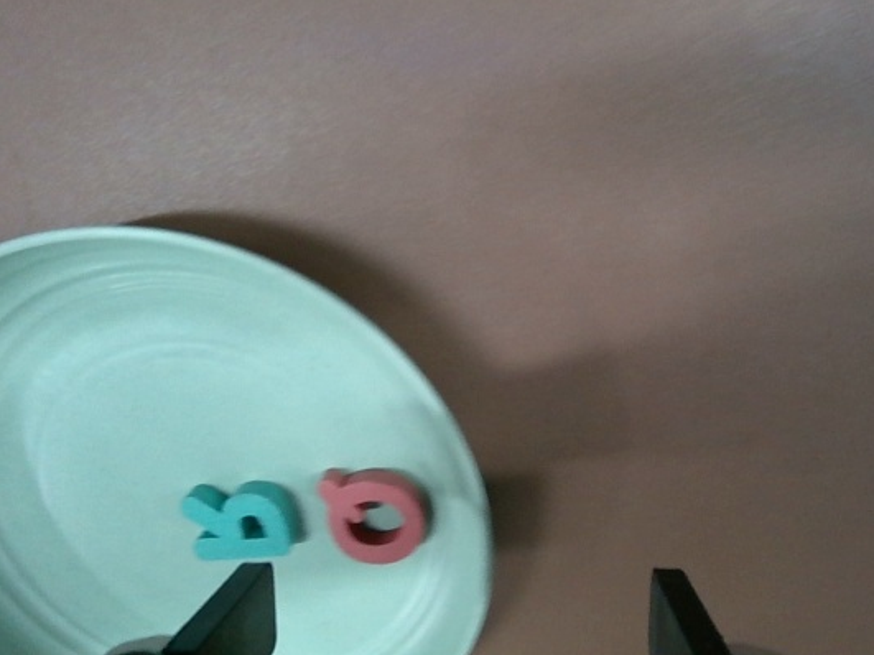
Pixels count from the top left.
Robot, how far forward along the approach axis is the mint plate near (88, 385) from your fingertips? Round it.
5 cm.

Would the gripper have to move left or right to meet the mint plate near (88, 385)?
Left.

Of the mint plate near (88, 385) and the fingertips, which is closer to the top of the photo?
The mint plate near (88, 385).

